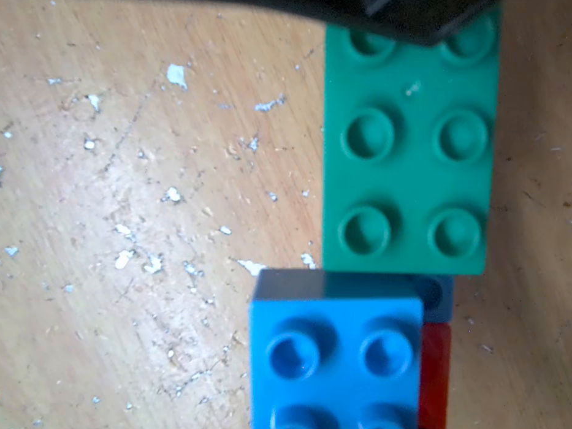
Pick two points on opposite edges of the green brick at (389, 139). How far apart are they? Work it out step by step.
Physical size ≈ 2.9 cm
Opposite edges: (324, 139), (493, 141)
Apparent size = √((493 - 324)² + (141 - 139)²) = 169 px
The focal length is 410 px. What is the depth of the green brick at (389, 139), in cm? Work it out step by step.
Distance = focal length × physical size / apparent size = 410 × 2.9 / 169 = 7.0 cm
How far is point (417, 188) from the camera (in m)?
0.07
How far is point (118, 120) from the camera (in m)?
0.15
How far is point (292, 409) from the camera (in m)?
0.07
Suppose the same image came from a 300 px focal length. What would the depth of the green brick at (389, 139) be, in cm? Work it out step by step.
Distance = focal length × physical size / apparent size = 300 × 2.9 / 169 = 5.1 cm
